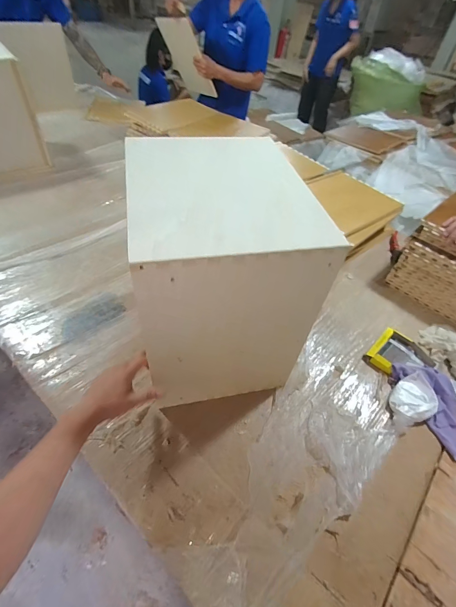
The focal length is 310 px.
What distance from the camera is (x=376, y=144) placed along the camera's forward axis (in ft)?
5.50

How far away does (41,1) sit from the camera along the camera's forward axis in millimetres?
1599

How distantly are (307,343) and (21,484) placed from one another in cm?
60.5

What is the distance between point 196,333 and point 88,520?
3.452ft

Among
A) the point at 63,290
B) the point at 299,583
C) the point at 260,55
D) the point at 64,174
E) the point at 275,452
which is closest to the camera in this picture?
the point at 299,583

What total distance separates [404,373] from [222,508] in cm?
48.0

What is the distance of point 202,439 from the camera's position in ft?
1.96

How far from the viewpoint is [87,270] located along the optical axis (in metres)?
0.86

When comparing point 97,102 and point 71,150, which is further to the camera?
point 97,102

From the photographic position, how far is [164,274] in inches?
14.36

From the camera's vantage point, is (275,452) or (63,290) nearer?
(275,452)

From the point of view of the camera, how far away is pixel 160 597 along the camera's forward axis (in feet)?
3.30

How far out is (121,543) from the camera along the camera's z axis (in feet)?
3.56

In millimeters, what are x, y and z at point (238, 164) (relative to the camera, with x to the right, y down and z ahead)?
(19, -240, 535)

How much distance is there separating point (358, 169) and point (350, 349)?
1.25 m

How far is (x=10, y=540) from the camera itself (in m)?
0.34

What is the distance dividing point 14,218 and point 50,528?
1.03 meters

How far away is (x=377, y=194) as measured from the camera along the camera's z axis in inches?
42.89

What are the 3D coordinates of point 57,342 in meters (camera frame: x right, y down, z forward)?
(-0.388, 0.090, 0.710)

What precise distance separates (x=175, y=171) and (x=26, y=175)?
1.00m

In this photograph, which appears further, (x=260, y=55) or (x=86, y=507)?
(x=260, y=55)

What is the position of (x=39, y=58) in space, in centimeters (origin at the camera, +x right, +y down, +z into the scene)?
(-89.1, -115.8, 146.7)

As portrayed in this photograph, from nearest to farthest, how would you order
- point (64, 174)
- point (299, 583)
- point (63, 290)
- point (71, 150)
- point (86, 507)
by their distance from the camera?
point (299, 583) → point (63, 290) → point (86, 507) → point (64, 174) → point (71, 150)
